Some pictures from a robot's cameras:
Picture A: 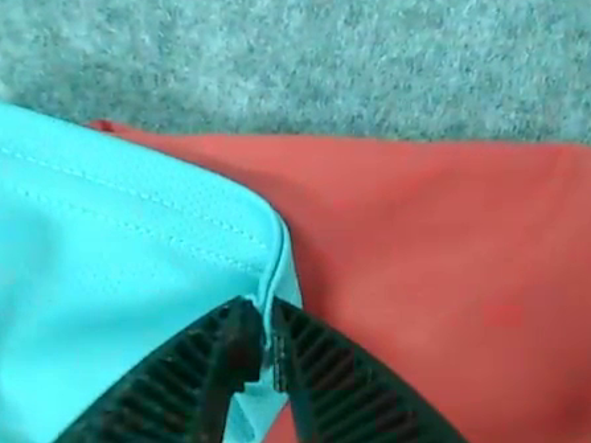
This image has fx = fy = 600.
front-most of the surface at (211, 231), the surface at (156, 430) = surface at (156, 430)
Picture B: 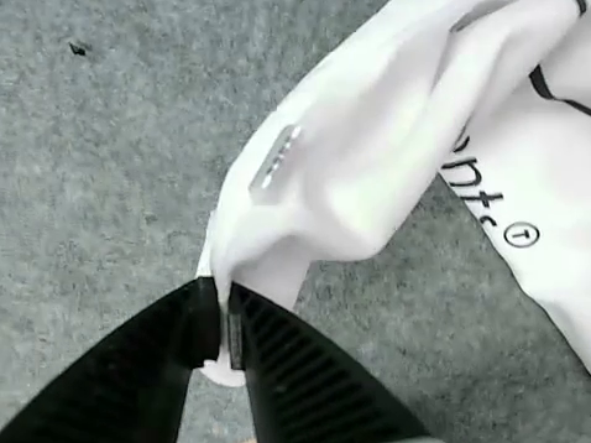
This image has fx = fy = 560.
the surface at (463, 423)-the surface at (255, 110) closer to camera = surface at (255, 110)
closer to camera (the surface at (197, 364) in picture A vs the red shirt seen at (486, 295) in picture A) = surface at (197, 364) in picture A
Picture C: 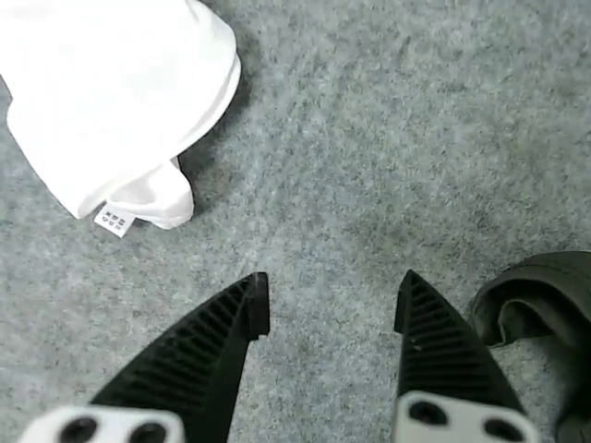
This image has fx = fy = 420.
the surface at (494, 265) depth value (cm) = 18.3
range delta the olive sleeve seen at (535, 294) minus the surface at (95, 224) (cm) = -2.8
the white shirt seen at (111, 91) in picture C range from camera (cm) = 15.7
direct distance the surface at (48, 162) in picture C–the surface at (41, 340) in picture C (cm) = 9.4
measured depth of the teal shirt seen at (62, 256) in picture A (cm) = 13.6
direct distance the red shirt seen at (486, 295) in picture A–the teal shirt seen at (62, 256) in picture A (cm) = 10.0
